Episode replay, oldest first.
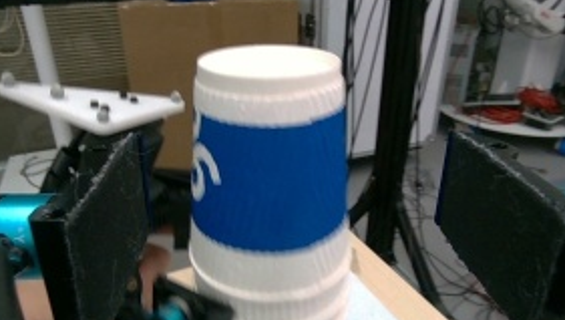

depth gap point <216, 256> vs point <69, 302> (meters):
0.118
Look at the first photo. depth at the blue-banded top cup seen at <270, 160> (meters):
0.171
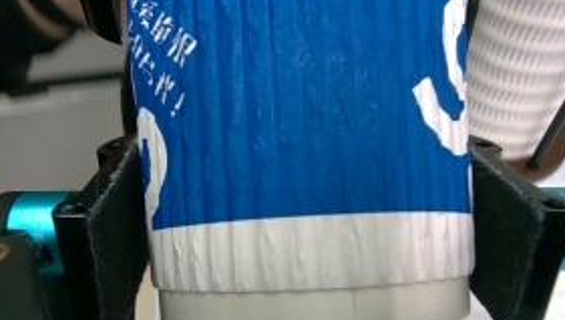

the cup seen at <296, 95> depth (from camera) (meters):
0.072
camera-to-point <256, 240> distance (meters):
0.072
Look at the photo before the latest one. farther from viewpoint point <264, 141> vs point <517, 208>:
point <264, 141>
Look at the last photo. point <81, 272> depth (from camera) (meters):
0.072
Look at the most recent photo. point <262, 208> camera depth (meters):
0.072
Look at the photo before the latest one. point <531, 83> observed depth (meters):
2.749
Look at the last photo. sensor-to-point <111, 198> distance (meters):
0.079
